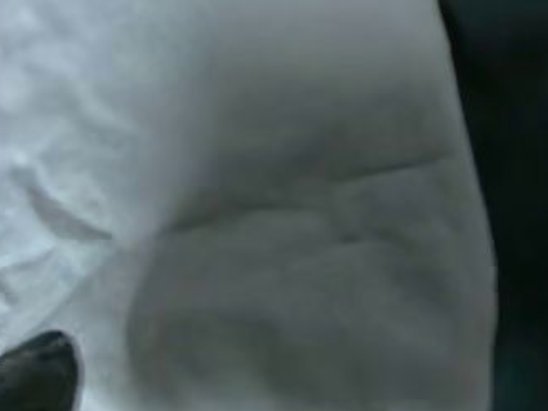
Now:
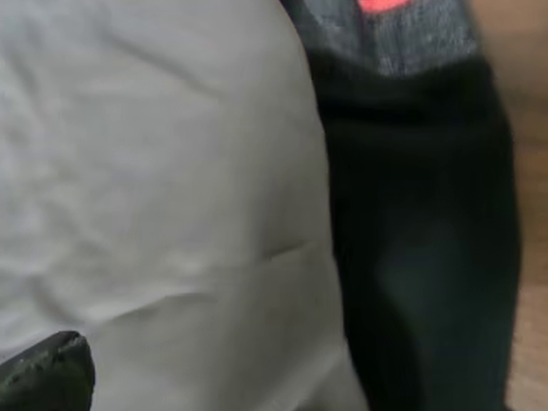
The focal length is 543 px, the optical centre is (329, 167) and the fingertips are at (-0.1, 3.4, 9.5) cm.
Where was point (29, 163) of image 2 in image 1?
[0, 10]
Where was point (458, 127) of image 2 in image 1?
out of view
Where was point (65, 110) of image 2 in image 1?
out of view
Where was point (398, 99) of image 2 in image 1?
out of view
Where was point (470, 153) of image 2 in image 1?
out of view
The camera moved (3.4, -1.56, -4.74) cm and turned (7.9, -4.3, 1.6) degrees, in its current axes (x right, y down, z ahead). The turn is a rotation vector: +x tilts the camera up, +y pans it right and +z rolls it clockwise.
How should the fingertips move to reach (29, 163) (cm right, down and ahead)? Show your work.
In image 1: (0, 10)
Lens distortion: small
Without the rotation = (0, 10) rotated by (-7.9, 4.3, -1.6) degrees = (59, 101)
Disparity in y = 101 - 163 = -62 px
Pixels from centre = 101 - 167 = -66 px
Depth = (focal length * move down - pixels from centre * move ahead) / disparity = (543 * (-1.56) - (-66) * (-4.74)) / (-62) = (-847.08 - 312.84) / (-62) = -1159.92 / (-62) = 18.7 cm
Right of the camera = (x - centre x) * depth / focal length = (29 - 329) * 18.7 / 543 = -10.3 cm
Down from the camera = (y - centre y) * depth / focal length = (163 - 167) * 18.7 / 543 = -0.1 cm
From the fingertips = (right, down, depth) - fingertips = (-10.3, -0.1, 18.7) - (-0.1, 3.4, 9.5) = (-10.2, -3.5, 9.2) cm
If I closed now, would that point be between the fingertips? no
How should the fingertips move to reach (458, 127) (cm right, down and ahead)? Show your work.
In image 1: out of view, so can't triangulate
Depth: about 21.0 cm
Right of the camera = (x - centre x) * depth / focal length = (458 - 329) * 21.0 / 543 = 5.0 cm
Down from the camera = (y - centre y) * depth / focal length = (127 - 167) * 21.0 / 543 = -1.5 cm
From the fingertips = (right, down, depth) - fingertips = (5.0, -1.5, 21.0) - (-0.1, 3.4, 9.5) = (5.1, -4.9, 11.5) cm
If I closed now, would that point be between the fingertips? no
